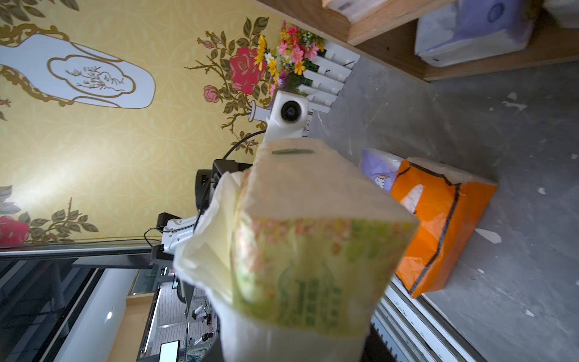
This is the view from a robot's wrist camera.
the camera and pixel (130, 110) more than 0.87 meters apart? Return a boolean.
false
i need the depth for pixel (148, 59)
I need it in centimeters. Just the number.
53.5
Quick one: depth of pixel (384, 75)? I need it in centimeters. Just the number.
42.6
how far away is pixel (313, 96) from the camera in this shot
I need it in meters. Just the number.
0.559
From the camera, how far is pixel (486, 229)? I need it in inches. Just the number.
10.1
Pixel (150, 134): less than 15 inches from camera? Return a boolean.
false
